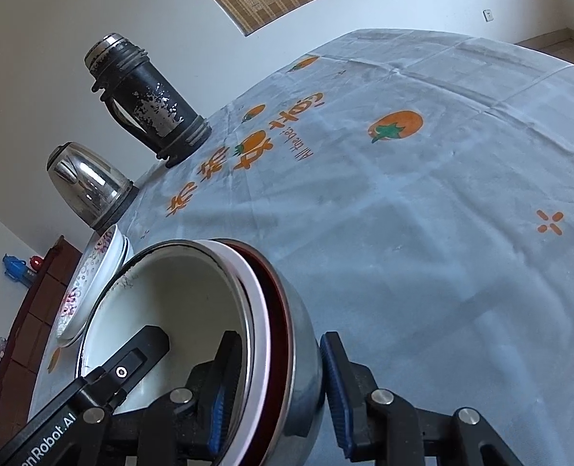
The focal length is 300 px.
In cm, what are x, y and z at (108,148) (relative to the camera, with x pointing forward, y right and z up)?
(172.1, -122.2, 62.1)

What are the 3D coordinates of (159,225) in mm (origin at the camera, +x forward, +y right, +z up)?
(405, -186, 14)

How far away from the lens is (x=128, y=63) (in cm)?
45.0

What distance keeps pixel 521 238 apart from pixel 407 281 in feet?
0.23

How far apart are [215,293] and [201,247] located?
24 millimetres

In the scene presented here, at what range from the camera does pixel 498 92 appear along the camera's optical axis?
0.20m

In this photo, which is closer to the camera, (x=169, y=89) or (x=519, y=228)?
(x=519, y=228)

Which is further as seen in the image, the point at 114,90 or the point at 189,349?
the point at 114,90

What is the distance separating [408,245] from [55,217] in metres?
2.69

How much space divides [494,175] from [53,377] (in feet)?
1.98

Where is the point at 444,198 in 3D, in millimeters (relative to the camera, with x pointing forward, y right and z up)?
(166, 98, 24)

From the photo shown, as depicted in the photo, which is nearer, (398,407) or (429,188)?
(398,407)

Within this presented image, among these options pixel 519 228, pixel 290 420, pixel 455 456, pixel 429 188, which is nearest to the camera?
pixel 455 456

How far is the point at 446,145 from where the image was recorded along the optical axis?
0.20 m

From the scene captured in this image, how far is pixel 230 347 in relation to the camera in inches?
3.71

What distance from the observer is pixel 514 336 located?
9.4cm

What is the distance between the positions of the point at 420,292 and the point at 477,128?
150mm

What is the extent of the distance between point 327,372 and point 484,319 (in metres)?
0.08

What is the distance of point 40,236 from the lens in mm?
1996

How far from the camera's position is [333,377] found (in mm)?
86

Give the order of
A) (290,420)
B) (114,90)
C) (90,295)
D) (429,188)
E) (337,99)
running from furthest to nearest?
(114,90) → (337,99) → (90,295) → (429,188) → (290,420)

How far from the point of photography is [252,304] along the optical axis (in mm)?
88

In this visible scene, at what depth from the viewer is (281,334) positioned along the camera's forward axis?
8.3 centimetres
